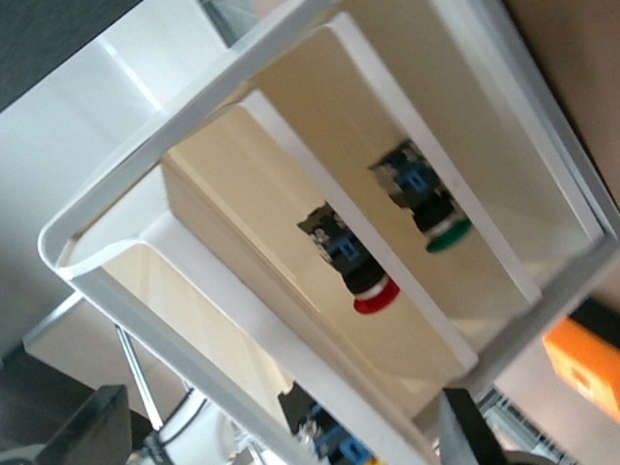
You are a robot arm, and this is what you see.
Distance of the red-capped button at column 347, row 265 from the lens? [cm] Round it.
35 centimeters
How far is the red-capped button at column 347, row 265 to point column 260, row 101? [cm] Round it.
12 centimeters
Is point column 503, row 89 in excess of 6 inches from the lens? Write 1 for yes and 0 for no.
1
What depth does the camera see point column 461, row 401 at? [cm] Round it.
14 centimeters
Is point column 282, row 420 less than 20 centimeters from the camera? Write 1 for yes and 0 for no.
0
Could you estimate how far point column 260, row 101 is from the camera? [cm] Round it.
29 centimeters
